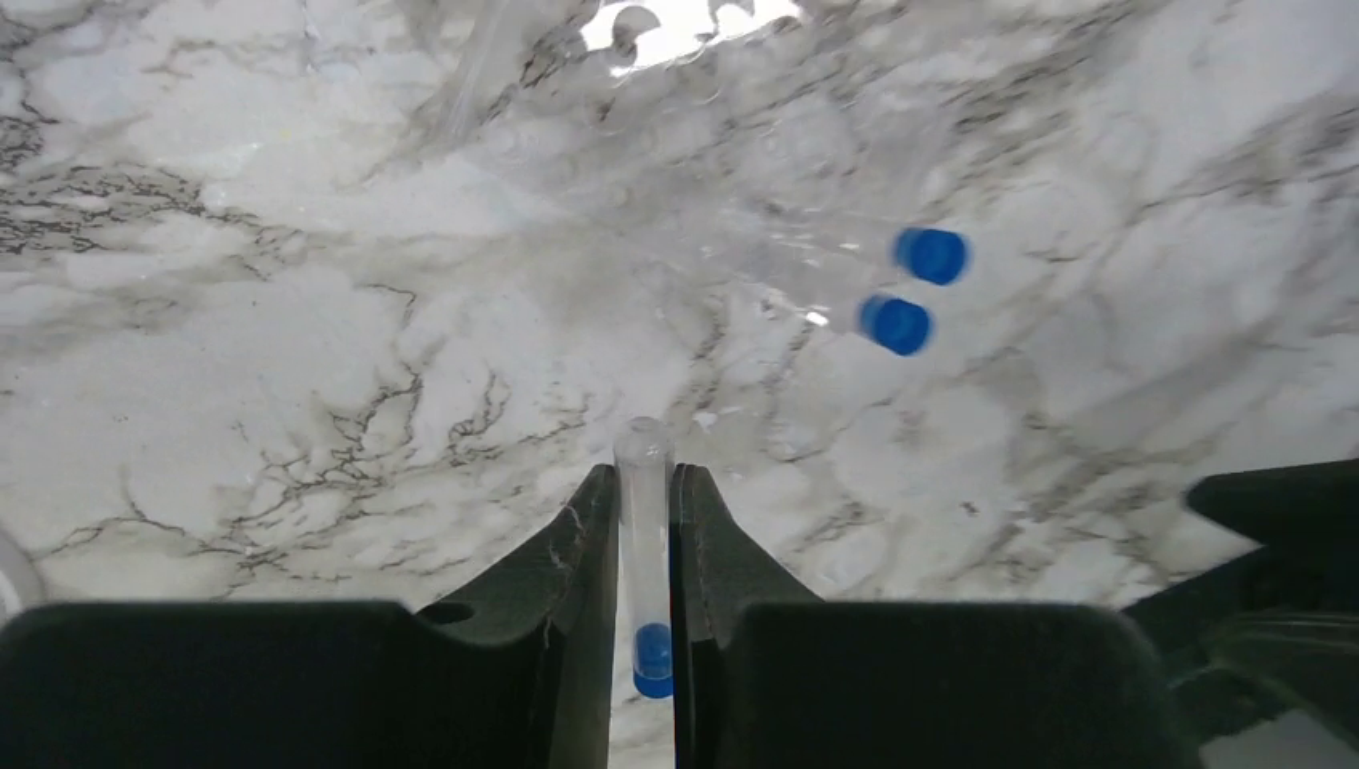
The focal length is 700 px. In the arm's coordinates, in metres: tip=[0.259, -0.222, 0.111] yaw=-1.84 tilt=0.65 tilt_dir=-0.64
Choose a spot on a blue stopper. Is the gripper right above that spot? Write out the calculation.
Blue stopper: at (931, 249)
Spot straight below the gripper: (587, 373)
Offset right in the picture ≈ 0.070 m
Offset up in the picture ≈ 0.046 m
Picture right, in the arm's axes = (cos(yaw), sin(yaw)) = (cos(-1.84), sin(-1.84)) = (-0.266, -0.964)
Picture up, in the arm's axes = (-sin(yaw), cos(yaw)) = (0.964, -0.266)
Move = offset right × picture right + offset up × picture up = 0.070 × (-0.266, -0.964) + 0.046 × (0.964, -0.266) = (0.026, -0.080) m
Goal = tip + move = (0.259, -0.222) + (0.026, -0.080) = (0.285, -0.302) m
Length of the move = √(0.026² + (-0.080)²) = 0.084 m
Lined up (within 0.02 m)? 0.084 ≥ 0.02, so no
